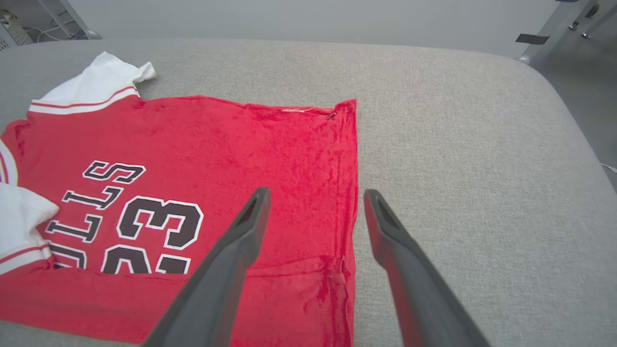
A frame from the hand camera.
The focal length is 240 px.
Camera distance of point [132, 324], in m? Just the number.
0.192
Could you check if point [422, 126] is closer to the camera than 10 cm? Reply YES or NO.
NO
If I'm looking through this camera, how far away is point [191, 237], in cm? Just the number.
21.5
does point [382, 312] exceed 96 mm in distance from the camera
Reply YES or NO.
YES
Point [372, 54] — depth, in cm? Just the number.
36.2
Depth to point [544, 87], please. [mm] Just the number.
332
